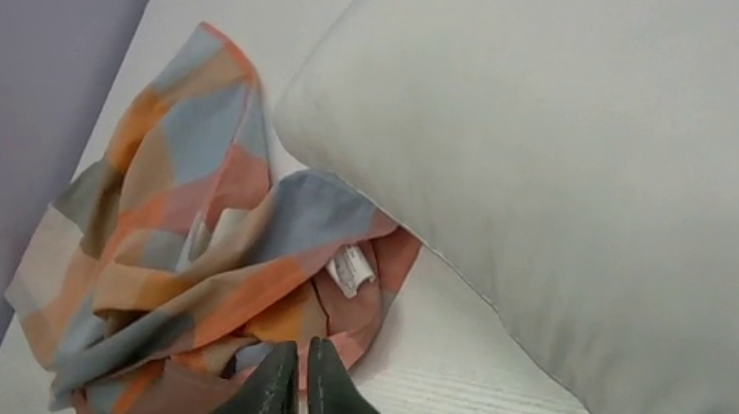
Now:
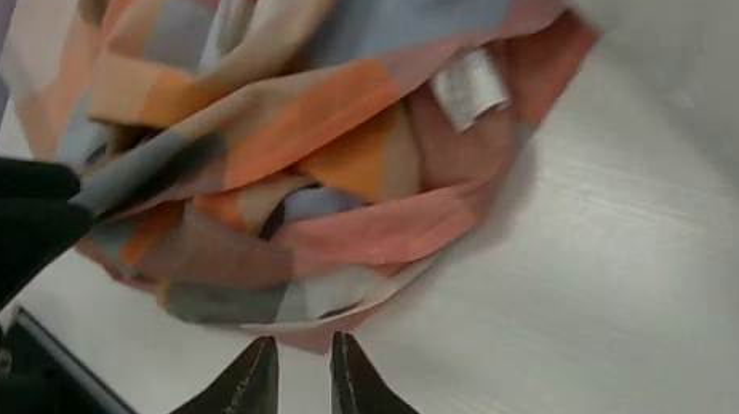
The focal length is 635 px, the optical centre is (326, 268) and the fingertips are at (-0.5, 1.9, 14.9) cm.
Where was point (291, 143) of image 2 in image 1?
[239, 312]
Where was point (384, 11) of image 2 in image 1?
[296, 229]
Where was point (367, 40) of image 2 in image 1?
[286, 247]
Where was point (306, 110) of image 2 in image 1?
[248, 290]
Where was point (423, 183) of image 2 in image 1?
[328, 332]
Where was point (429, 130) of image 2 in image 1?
[329, 300]
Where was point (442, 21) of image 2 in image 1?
[331, 232]
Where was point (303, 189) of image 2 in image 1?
[247, 345]
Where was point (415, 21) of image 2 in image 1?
[315, 233]
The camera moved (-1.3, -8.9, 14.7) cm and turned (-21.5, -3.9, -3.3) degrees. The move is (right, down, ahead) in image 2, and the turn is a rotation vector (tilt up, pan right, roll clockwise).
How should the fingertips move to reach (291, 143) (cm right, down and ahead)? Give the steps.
In image 1: (239, 312)
Lens distortion: small
Corrected for the turn = (239, 312) rotated by (21.5, 3.9, 3.3) degrees = (285, 64)
Shift in y = 64 - 143 = -79 px
Pixels from centre = 64 - 268 = -204 px
Depth = (focal length · move down - pixels from centre · move ahead) / shift = (635 · (-8.9) - (-204) · 14.7) / (-79) = (-5651.5 - (-2998.8)) / (-79) = -2652.7 / (-79) = 33.6 cm
Right of the camera = (x - centre x) · depth / focal length = (291 - 326) · 33.6 / 635 = -1.9 cm
Down from the camera = (y - centre y) · depth / focal length = (143 - 268) · 33.6 / 635 = -6.6 cm
From the fingertips = (right, down, depth) - fingertips = (-1.9, -6.6, 33.6) - (-0.5, 1.9, 14.9) = (-1.4, -8.5, 18.7) cm
Between the fingers? no
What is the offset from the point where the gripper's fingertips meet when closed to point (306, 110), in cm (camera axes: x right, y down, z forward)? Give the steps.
In image 1: (248, 290)
Lens distortion: small
Corrected for the turn = (248, 290) rotated by (21.5, 3.9, 3.3) degrees = (295, 40)
Shift in y = 40 - 110 = -70 px
Pixels from centre = 40 - 268 = -228 px
Depth = (focal length · move down - pixels from centre · move ahead) / shift = (635 · (-8.9) - (-228) · 14.7) / (-70) = (-5651.5 - (-3351.6)) / (-70) = -2299.9 / (-70) = 32.9 cm
Right of the camera = (x - centre x) · depth / focal length = (306 - 326) · 32.9 / 635 = -1.0 cm
Down from the camera = (y - centre y) · depth / focal length = (110 - 268) · 32.9 / 635 = -8.2 cm
From the fingertips = (right, down, depth) - fingertips = (-1.0, -8.2, 32.9) - (-0.5, 1.9, 14.9) = (-0.5, -10.1, 18.0) cm
Between the fingers? no
